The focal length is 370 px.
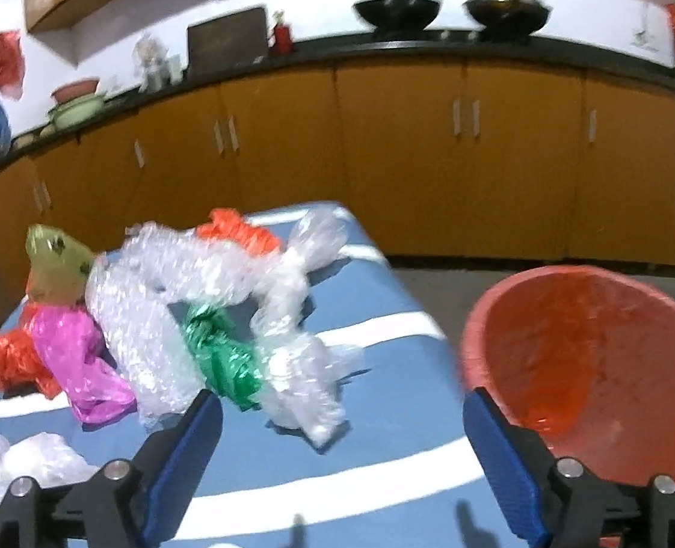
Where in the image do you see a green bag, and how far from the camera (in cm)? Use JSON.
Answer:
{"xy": [224, 356], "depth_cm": 24.3}

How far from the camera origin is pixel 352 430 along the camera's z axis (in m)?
0.22

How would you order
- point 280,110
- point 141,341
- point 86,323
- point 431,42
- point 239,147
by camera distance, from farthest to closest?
point 239,147
point 280,110
point 431,42
point 86,323
point 141,341

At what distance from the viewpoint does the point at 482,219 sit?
1.14 m

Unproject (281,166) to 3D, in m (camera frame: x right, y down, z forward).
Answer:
(-0.184, -0.357, 1.179)

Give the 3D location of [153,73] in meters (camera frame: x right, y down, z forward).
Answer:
(-0.863, -0.959, 1.401)

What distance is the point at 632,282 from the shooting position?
0.31m

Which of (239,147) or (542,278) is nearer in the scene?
(542,278)

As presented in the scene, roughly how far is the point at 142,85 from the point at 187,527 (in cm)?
192.8

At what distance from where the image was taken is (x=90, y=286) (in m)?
0.26

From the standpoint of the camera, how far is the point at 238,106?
109.0 centimetres

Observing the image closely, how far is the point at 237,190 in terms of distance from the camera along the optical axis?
125.6 centimetres

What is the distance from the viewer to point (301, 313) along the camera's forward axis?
326 mm

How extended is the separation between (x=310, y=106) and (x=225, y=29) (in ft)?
2.77

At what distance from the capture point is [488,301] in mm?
312

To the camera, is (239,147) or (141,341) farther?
(239,147)

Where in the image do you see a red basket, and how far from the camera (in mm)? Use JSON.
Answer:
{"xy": [606, 371], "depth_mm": 347}

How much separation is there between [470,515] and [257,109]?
1.19m

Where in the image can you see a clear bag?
(308, 383)

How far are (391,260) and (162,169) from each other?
94.0cm
